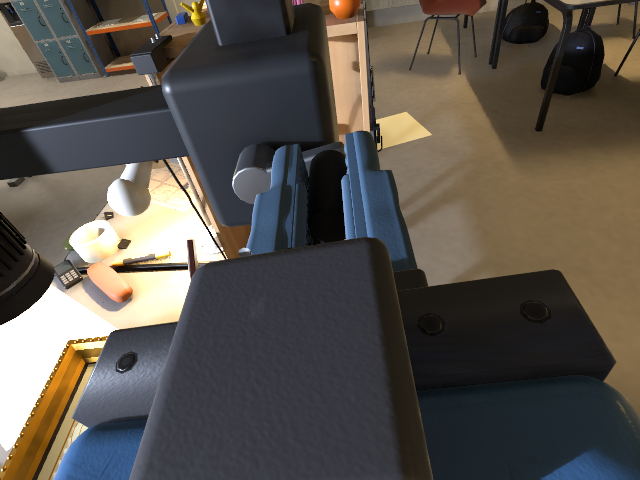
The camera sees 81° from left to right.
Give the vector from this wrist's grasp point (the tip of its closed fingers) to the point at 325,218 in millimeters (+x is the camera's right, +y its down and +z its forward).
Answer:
(-2, 22, -25)

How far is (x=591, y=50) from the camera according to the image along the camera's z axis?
2555 mm

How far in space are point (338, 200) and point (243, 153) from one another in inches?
2.59

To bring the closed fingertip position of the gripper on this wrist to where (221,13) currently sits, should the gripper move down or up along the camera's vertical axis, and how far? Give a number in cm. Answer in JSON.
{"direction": "up", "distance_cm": 7.2}

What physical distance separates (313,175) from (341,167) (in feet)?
0.037

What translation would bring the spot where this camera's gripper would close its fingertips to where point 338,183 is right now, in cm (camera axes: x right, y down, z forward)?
(0.3, 0.9, -1.7)

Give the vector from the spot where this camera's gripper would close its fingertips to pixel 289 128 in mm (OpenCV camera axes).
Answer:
(-18, -22, 18)

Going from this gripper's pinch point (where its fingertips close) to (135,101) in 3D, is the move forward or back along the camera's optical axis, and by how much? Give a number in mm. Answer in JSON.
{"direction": "forward", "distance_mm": 57}

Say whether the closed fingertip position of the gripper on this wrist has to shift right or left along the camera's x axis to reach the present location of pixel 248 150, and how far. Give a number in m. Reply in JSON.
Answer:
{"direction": "left", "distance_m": 0.037}

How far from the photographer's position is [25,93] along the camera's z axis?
15.523 ft

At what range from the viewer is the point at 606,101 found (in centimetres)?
263.4

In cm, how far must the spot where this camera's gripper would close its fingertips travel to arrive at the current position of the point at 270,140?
3.9

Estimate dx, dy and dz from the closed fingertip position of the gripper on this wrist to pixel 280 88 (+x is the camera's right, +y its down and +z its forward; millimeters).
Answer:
(-20, -35, 6)

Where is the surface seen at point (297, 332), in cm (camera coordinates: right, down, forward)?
(-0.3, 1.2, 4.7)

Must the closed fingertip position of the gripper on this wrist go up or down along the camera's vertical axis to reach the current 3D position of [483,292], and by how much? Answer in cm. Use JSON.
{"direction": "down", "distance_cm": 4.0}

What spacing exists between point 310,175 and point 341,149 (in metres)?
0.018

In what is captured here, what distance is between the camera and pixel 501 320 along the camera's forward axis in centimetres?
6.5

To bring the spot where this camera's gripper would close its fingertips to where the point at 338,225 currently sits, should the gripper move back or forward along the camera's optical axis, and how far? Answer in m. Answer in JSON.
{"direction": "back", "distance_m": 0.023}

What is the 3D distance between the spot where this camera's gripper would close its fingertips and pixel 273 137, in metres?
0.038

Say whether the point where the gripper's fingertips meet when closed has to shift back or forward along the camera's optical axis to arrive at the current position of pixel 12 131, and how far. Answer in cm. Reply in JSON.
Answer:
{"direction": "forward", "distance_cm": 5.2}
